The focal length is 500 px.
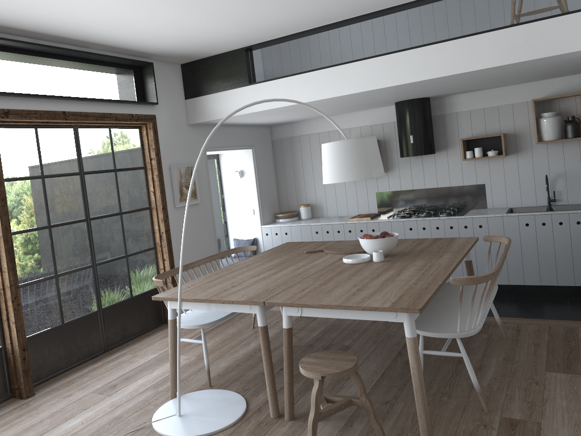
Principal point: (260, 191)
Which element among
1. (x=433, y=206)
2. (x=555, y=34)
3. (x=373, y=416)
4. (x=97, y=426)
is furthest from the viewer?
(x=433, y=206)

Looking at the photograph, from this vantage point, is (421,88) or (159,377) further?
(421,88)

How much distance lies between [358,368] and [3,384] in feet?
8.96

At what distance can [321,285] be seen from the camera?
328cm

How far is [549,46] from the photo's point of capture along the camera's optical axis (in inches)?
153

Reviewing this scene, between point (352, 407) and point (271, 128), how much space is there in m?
4.87

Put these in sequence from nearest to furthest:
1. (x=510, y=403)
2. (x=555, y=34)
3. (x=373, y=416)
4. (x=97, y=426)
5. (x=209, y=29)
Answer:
(x=373, y=416), (x=510, y=403), (x=97, y=426), (x=555, y=34), (x=209, y=29)

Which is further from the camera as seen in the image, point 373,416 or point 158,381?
point 158,381

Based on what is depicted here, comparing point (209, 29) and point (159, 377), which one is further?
point (209, 29)

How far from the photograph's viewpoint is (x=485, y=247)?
18.1ft

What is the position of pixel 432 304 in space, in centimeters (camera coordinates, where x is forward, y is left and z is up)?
(354, -121, -80)

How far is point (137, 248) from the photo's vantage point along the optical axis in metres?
5.17

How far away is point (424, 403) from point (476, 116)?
4.23m

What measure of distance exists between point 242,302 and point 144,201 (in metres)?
2.52

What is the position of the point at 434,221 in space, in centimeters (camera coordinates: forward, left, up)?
(578, -199, -35)

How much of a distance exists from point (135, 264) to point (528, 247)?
412 cm

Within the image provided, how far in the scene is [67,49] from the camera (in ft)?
14.4

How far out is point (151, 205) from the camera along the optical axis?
5374mm

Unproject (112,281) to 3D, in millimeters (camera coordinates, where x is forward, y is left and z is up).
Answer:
(4871, 1445, -876)

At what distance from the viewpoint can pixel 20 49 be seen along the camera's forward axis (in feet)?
13.7

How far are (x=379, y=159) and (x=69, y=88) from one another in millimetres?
2884

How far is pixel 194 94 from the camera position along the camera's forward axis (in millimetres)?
5707

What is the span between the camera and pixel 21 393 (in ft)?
12.8
